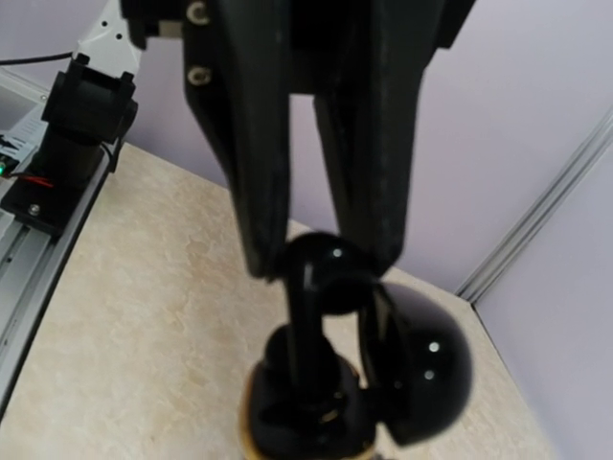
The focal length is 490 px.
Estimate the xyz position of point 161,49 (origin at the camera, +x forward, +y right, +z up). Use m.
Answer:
(0.673, -0.204, 0.263)

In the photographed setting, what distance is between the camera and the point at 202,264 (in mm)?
558

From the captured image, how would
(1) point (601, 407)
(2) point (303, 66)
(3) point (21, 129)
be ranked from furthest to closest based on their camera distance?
(1) point (601, 407) → (3) point (21, 129) → (2) point (303, 66)

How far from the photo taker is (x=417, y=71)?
92 mm

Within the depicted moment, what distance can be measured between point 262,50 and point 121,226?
1.584 feet

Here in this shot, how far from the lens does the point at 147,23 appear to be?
0.449 ft

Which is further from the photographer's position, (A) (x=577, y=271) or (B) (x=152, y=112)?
(A) (x=577, y=271)

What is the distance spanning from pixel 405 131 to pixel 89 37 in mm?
424

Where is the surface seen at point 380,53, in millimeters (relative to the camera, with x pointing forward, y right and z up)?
(91, 15, 34)

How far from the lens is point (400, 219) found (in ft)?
0.292

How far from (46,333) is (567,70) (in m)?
0.858

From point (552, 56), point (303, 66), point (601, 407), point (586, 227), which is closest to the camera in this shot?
point (303, 66)

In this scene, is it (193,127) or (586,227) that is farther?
(586,227)

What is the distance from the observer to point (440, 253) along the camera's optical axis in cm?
94.5

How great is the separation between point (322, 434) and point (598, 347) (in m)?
0.784

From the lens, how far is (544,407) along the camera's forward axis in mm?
739

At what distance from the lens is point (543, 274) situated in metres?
0.860

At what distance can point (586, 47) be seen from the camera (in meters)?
0.744

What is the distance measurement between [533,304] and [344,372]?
0.871 meters

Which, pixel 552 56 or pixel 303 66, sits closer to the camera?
pixel 303 66

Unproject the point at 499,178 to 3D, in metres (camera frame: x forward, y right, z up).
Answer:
(0.868, 0.367, 0.095)

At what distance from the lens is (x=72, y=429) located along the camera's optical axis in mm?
310

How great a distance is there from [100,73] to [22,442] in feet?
1.079
